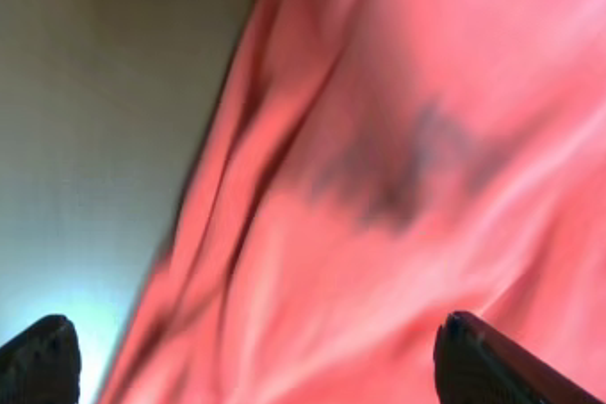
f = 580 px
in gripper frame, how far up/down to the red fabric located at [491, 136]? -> down 1.3 in
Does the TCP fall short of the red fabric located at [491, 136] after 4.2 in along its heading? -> yes
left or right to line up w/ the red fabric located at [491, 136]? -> right
